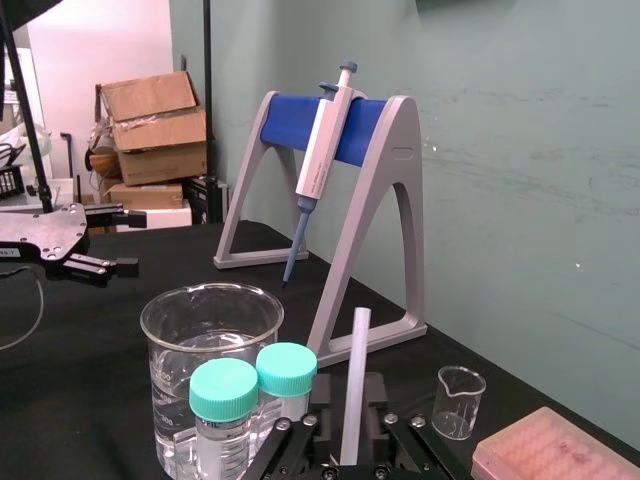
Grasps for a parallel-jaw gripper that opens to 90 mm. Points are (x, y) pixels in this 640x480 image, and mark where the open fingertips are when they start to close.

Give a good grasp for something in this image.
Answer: [[421, 395], [491, 420]]

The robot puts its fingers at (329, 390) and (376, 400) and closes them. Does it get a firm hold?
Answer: Yes

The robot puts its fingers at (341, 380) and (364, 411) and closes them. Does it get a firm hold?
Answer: No

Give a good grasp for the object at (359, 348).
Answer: [[321, 386], [387, 394]]

